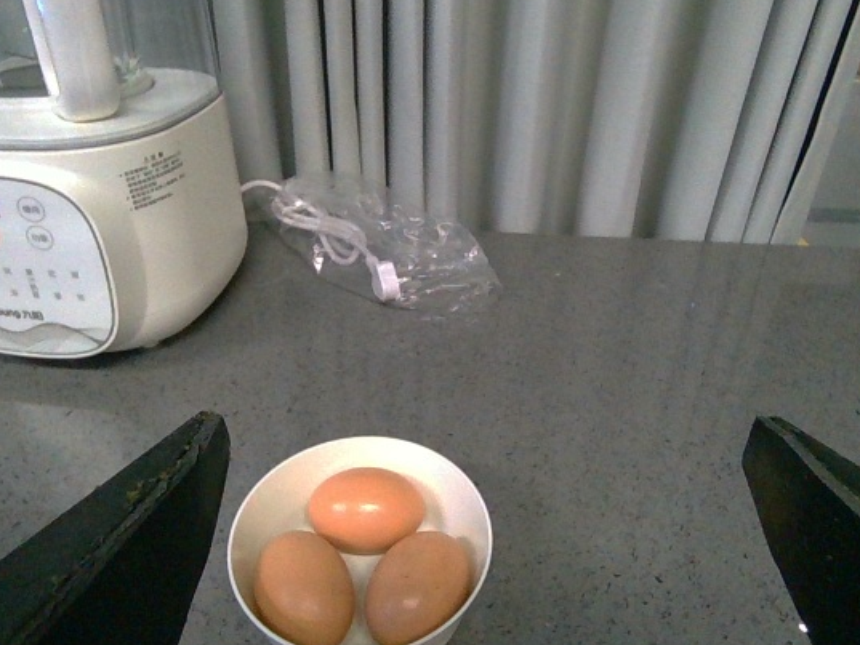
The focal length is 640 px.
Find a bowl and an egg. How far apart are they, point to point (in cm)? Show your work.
Bowl: at (271, 509), depth: about 30.7 cm
Egg: at (367, 506), depth: about 30.6 cm
Offset in the image plane: about 4.7 cm
Depth offset = 30.7 - 30.6 = 0.1 cm
Distance = sqrt(offset in the image plane^2 + depth offset^2) = sqrt(4.7^2 + 0.1^2) = 4.7 cm
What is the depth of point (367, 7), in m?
0.538
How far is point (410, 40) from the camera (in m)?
0.553
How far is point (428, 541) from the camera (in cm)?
29.2
